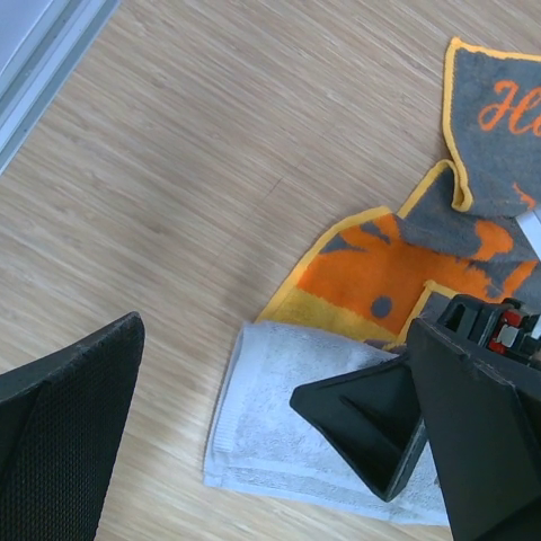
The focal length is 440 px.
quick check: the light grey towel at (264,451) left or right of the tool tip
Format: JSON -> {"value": "left"}
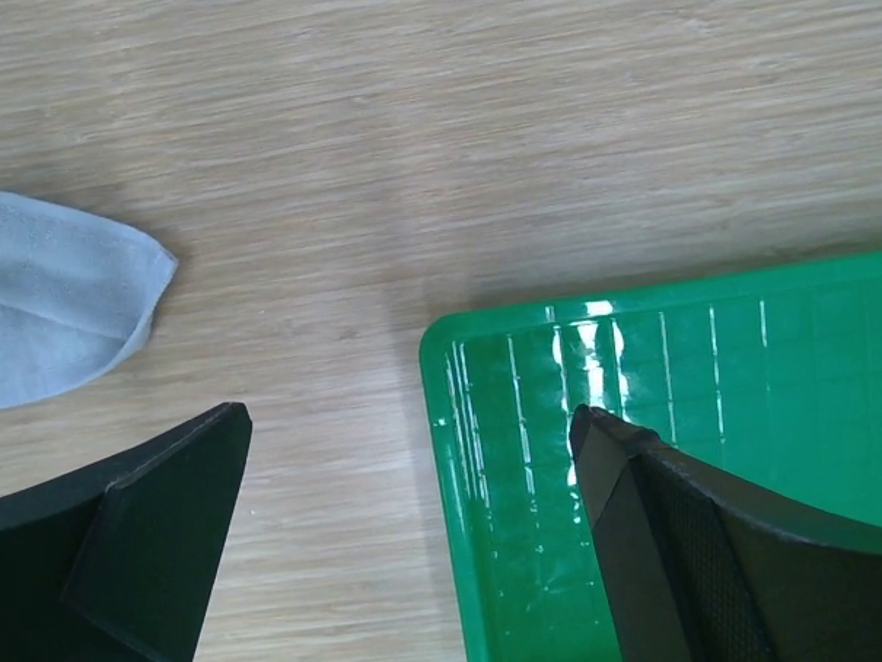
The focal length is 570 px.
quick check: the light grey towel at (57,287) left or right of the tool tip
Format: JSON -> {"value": "left"}
